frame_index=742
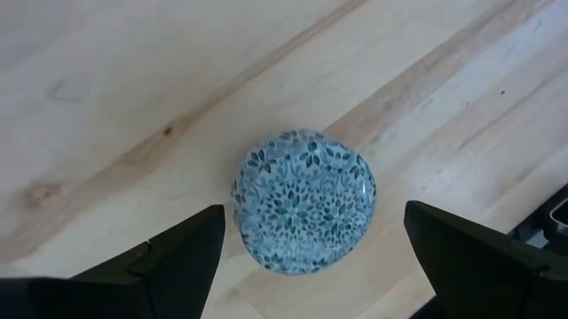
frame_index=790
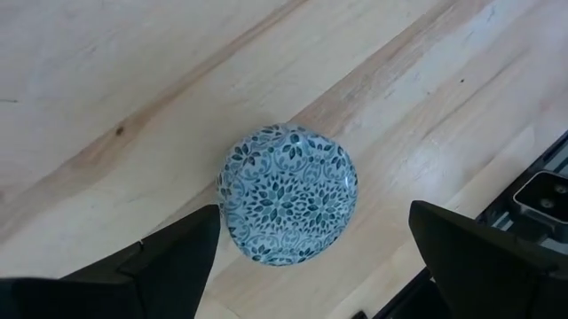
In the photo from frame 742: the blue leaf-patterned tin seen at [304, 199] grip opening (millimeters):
61
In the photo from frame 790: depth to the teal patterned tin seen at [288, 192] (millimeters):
118
